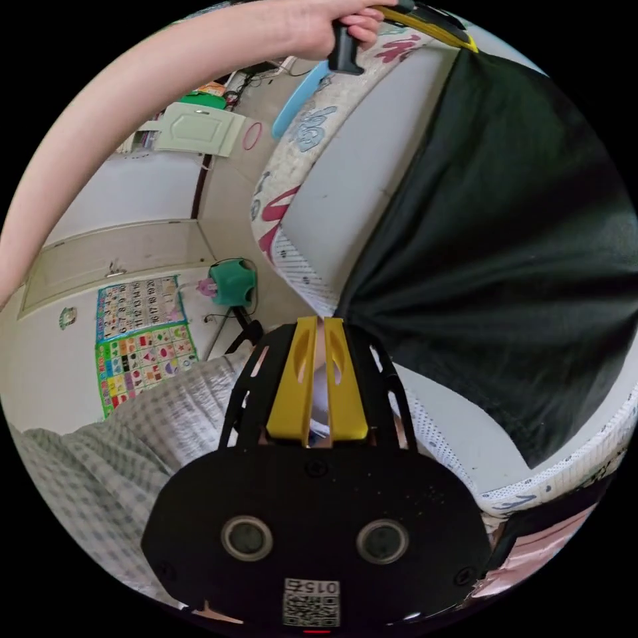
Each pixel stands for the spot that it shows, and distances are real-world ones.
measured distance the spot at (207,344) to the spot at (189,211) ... 179 centimeters
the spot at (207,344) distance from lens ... 106 centimeters
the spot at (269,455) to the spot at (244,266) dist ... 127 centimeters
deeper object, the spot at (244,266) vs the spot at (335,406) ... The spot at (244,266)
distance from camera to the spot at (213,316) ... 118 centimeters
